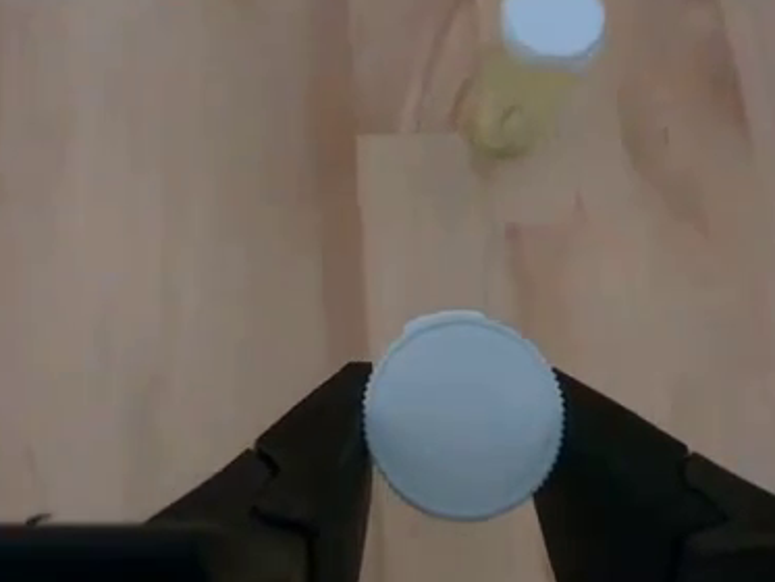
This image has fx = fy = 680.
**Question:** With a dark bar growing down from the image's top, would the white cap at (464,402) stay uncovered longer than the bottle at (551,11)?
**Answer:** Yes.

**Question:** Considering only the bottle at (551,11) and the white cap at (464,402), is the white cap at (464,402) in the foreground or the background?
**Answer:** The foreground.

